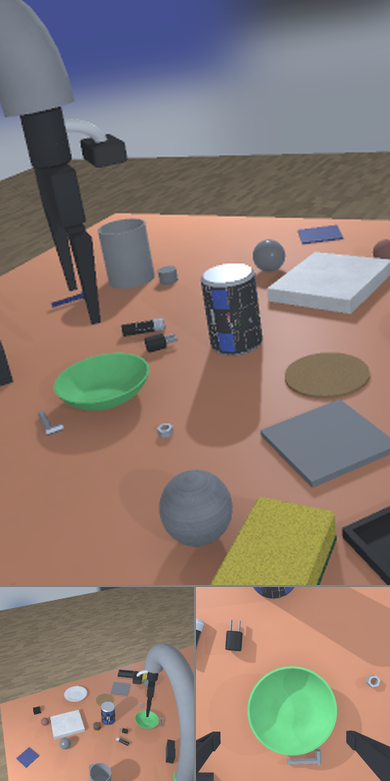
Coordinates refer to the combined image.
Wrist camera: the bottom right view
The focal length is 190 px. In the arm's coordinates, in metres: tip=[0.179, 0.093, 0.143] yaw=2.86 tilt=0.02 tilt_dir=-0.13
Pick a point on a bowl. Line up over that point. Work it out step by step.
Bowl: at (292, 711)
Where the gripper would land: (282, 706)
Error right in the image ≈ 0.014 m
Error up in the image ≈ -0.006 m
Image right, in the arm's axes = (cos(yaw), sin(yaw)) = (cos(2.86), sin(2.86)) = (-0.961, 0.278)
Image up, in the arm's axes = (-sin(yaw), cos(yaw)) = (-0.278, -0.961)
Move = error right · image right + error up · image up = 0.014 · (-0.961, 0.278) + (-0.006) · (-0.278, -0.961) = (-0.012, 0.010) m
Goal = tip + move = (0.179, 0.093) + (-0.012, 0.010) = (0.167, 0.103) m
Distance to move = √((-0.012)² + 0.010²) = 0.016 m
Already lined up (within 0.02 m)? 0.016 < 0.02, so yes
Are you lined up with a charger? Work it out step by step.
Charger: at (234, 638)
Where the gripper would land: (282, 706)
Error right in the image ≈ -0.070 m
Error up in the image ≈ 0.102 m
Image right, in the arm's axes = (cos(yaw), sin(yaw)) = (cos(2.86), sin(2.86)) = (-0.961, 0.278)
Image up, in the arm's axes = (-sin(yaw), cos(yaw)) = (-0.278, -0.961)
Move = error right · image right + error up · image up = -0.070 · (-0.961, 0.278) + 0.102 · (-0.278, -0.961) = (0.039, -0.117) m
Goal = tip + move = (0.179, 0.093) + (0.039, -0.117) = (0.218, -0.024) m
Distance to move = √(0.039² + (-0.117)²) = 0.123 m
Lined up (within 0.02 m)? 0.123 ≥ 0.02, so no
